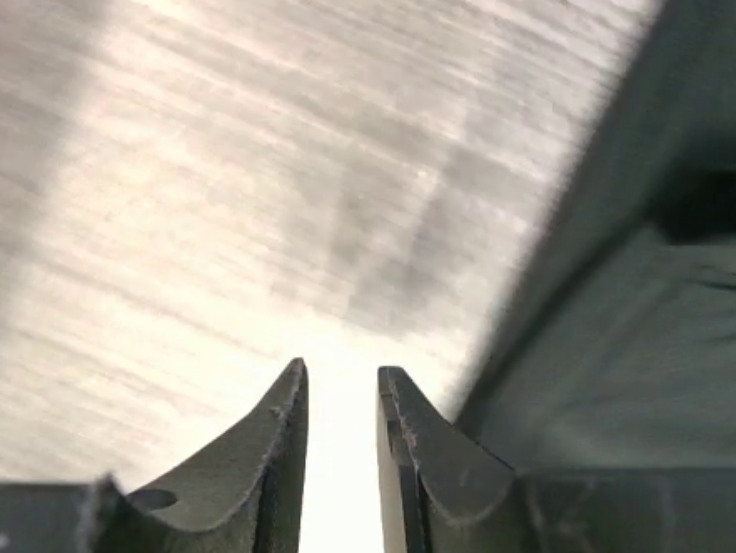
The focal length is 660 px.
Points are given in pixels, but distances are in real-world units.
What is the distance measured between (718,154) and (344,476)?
0.13 metres

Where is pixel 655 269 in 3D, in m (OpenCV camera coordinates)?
(0.064, -0.001, 0.147)

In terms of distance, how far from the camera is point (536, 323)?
157 mm

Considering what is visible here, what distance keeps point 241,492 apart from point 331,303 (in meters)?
0.09

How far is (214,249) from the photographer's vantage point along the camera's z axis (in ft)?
0.53

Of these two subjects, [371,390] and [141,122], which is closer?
[141,122]

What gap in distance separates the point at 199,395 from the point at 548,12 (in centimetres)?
12.9

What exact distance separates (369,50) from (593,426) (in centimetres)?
10.8

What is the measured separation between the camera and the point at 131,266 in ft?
0.54

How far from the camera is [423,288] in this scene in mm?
158

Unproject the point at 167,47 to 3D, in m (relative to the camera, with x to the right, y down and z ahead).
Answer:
(-0.042, -0.048, 0.139)

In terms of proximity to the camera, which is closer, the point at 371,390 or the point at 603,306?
the point at 603,306

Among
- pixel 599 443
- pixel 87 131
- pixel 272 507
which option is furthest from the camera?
pixel 599 443

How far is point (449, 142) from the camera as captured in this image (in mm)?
141

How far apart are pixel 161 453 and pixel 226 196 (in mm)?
89

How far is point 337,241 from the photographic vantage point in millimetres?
155

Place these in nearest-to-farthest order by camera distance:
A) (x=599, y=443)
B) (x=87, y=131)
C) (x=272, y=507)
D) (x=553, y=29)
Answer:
(x=272, y=507)
(x=553, y=29)
(x=87, y=131)
(x=599, y=443)

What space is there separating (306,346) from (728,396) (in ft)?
0.35

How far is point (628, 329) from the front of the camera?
0.15 meters

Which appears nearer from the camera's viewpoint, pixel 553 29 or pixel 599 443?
pixel 553 29

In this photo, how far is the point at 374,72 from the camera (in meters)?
0.14

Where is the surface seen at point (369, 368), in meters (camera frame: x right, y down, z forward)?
(0.000, 0.024, 0.171)

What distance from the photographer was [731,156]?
13.3 centimetres
